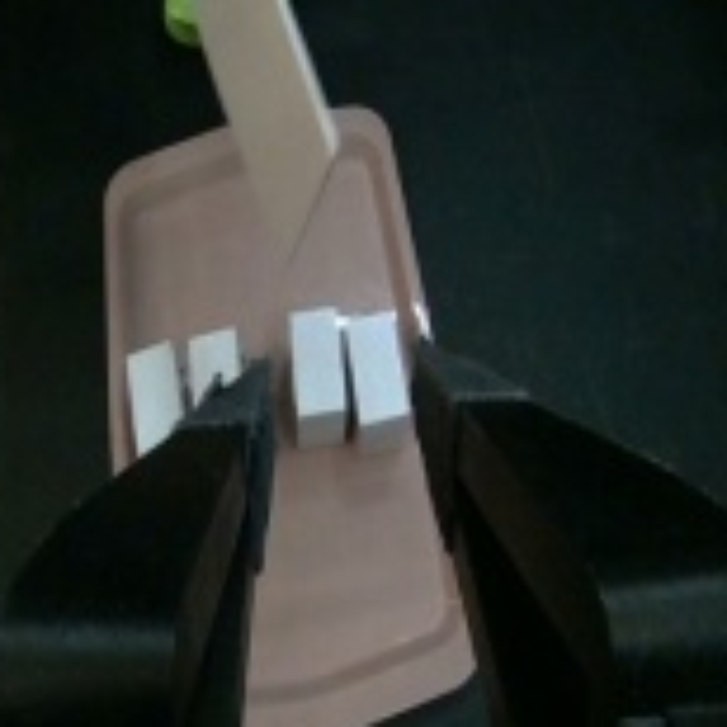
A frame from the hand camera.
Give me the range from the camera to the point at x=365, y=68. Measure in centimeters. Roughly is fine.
approx. 36 centimeters
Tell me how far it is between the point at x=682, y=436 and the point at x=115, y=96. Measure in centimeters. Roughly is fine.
approx. 28 centimeters
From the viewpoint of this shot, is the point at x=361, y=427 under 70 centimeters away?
yes
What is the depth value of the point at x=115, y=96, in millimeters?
approx. 356 millimeters
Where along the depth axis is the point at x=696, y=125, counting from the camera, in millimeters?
approx. 346 millimeters
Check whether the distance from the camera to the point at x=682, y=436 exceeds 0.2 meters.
yes
